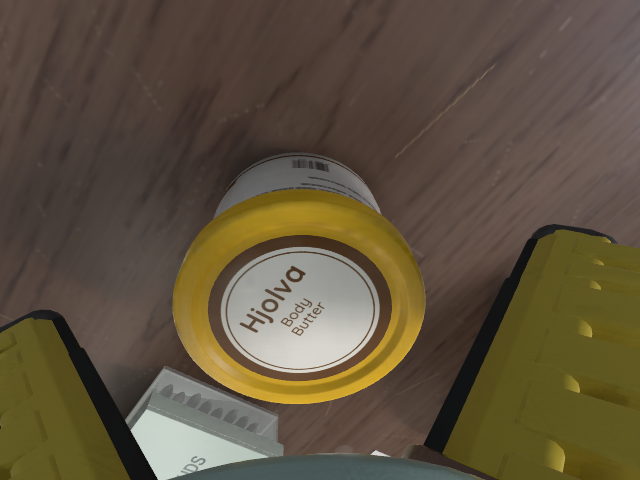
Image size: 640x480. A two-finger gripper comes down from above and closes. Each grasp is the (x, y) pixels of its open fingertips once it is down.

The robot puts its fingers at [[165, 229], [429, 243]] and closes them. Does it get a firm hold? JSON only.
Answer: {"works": true}

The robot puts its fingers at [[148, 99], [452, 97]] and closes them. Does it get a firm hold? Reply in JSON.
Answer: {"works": false, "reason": "slips"}

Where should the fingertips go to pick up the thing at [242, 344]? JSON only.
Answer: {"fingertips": [[163, 260], [431, 252]]}

